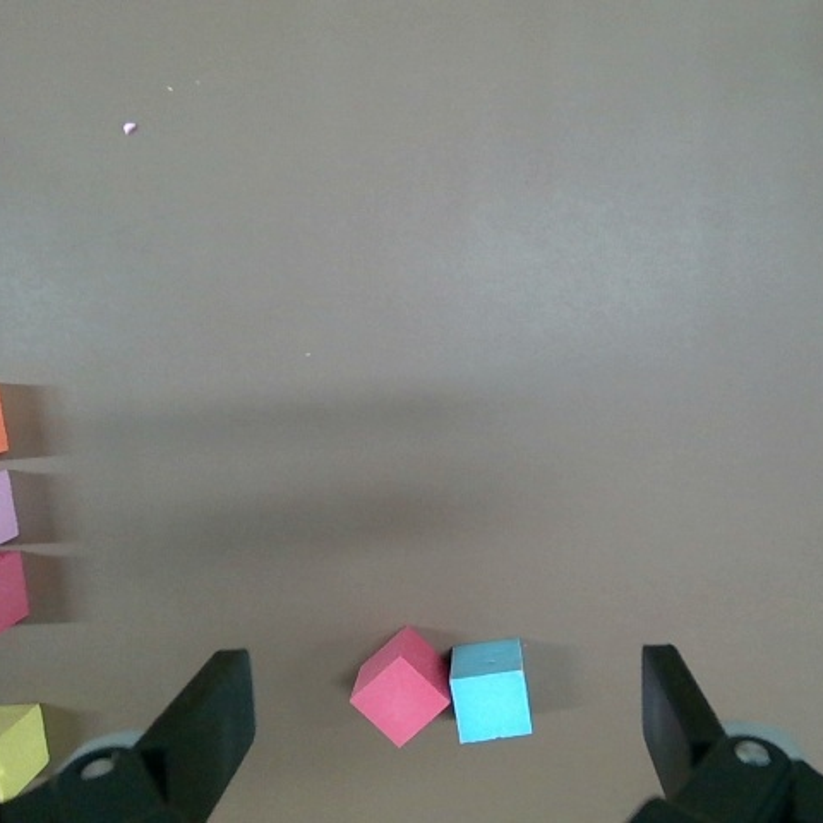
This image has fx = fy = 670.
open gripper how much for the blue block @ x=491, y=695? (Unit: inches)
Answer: 2.4 inches
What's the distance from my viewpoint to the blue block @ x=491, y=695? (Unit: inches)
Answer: 21.7 inches
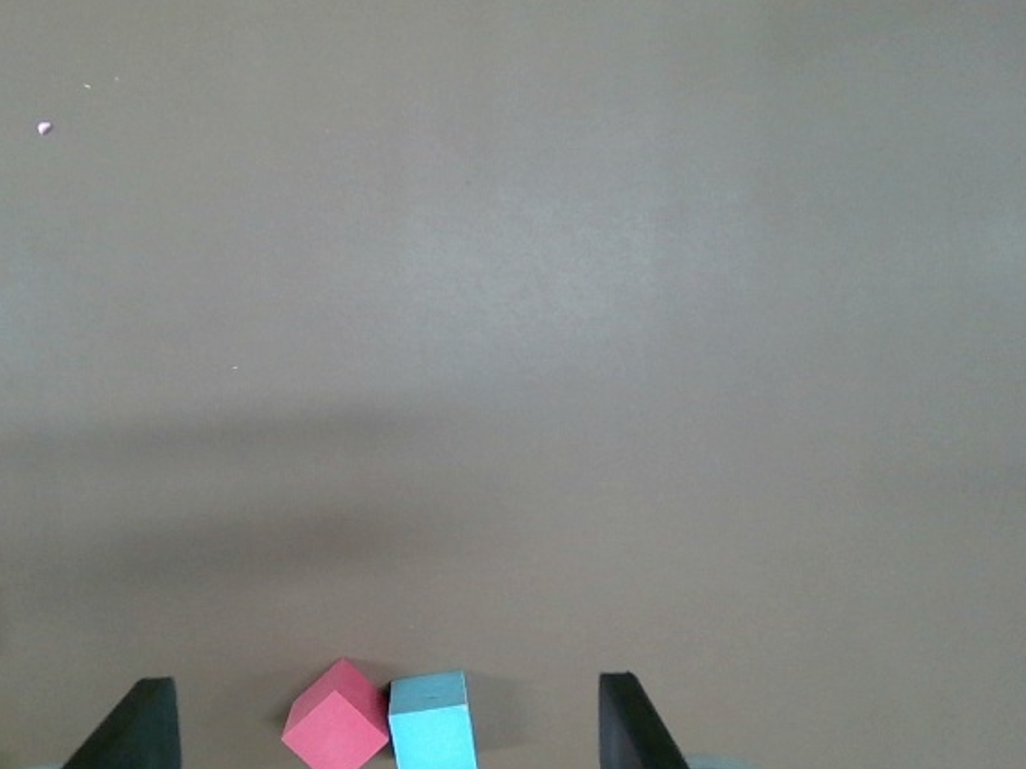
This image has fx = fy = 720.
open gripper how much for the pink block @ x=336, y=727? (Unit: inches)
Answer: 3.0 inches
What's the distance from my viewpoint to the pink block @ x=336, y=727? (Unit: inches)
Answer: 21.6 inches
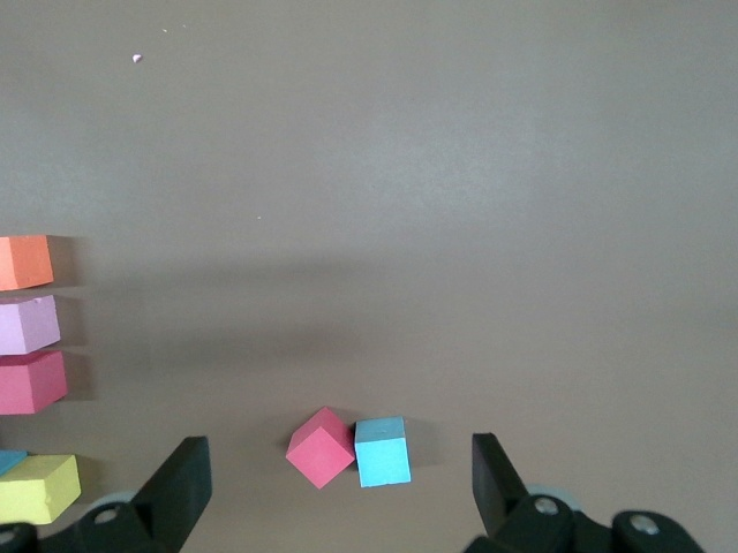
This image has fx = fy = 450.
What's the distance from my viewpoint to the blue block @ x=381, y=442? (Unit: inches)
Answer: 21.0 inches
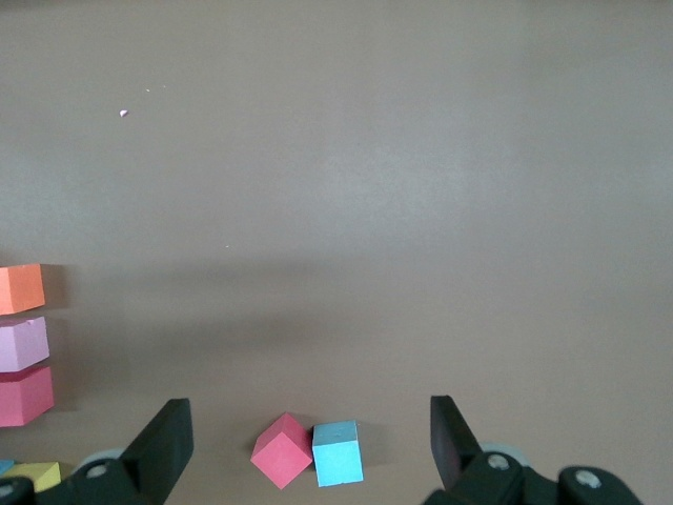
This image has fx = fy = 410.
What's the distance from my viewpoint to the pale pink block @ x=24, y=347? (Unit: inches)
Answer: 21.0 inches
